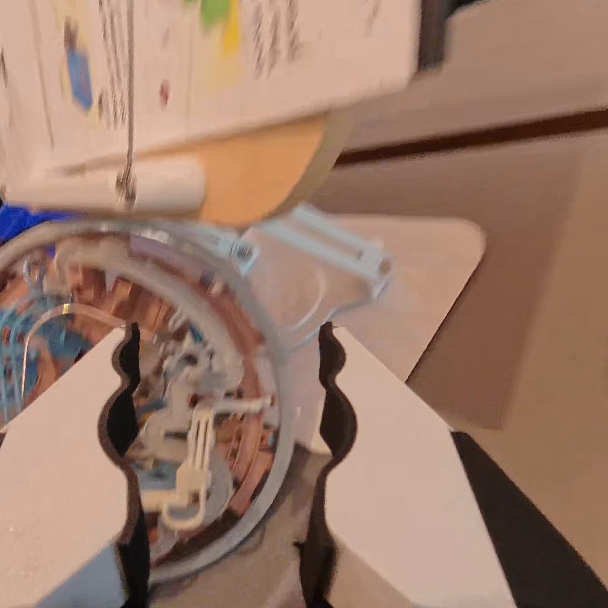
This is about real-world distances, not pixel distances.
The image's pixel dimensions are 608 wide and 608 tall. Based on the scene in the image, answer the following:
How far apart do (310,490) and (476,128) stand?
0.901ft

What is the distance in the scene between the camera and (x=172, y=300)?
21.6 centimetres

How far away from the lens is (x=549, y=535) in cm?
7.4

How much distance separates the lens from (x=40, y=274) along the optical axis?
9.17 inches

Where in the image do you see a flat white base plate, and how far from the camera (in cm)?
(452, 273), 29.9 cm

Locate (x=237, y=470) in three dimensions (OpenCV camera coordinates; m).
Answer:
(-0.035, 0.085, 0.227)

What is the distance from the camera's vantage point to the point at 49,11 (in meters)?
0.236

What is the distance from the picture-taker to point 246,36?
5.33 inches

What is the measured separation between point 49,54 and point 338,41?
0.203 meters

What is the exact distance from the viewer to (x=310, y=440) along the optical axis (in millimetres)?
272

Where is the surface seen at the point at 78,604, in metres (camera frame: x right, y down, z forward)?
(-0.031, 0.041, 0.055)

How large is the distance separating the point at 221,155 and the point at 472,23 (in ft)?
1.285

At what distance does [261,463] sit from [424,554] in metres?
0.172

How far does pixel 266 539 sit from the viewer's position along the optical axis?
9.67 inches

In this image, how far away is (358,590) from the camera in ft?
0.214

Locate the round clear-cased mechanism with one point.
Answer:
[183,408]
